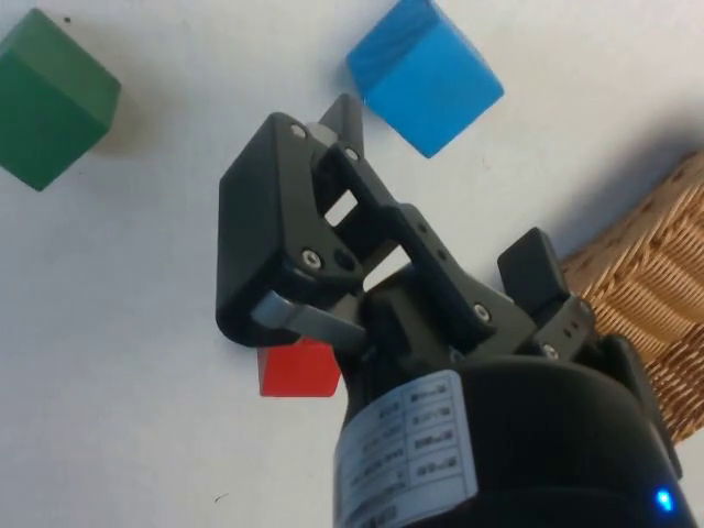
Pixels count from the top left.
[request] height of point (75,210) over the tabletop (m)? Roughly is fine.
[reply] Its height is 0.00 m.
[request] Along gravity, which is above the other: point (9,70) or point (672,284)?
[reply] Point (9,70) is higher.
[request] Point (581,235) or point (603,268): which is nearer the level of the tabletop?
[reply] It's point (581,235).
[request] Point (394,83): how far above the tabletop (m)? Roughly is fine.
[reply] Its height is 0.05 m.
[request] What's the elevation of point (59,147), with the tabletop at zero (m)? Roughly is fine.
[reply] Its height is 0.05 m.
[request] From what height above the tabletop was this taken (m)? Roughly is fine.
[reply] The camera is at 0.33 m.
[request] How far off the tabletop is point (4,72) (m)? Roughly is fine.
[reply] It's 0.05 m up.
